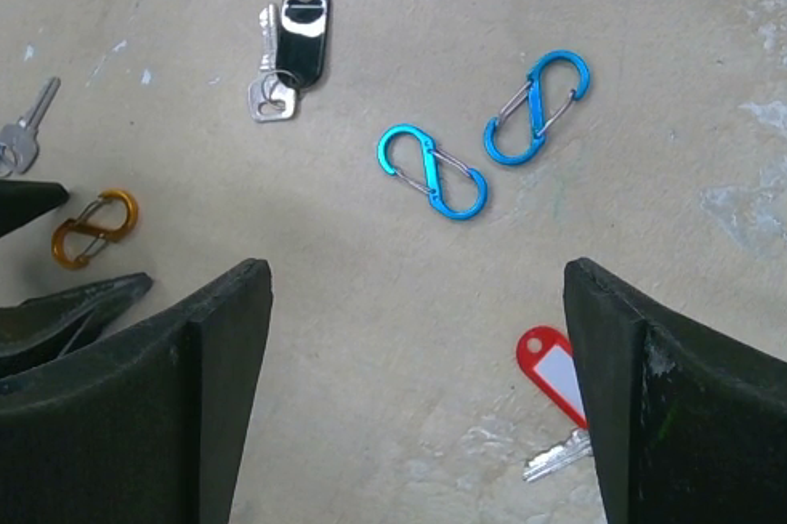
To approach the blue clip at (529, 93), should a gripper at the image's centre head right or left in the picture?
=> right
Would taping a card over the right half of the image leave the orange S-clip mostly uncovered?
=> yes
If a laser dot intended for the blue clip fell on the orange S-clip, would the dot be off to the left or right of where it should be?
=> left
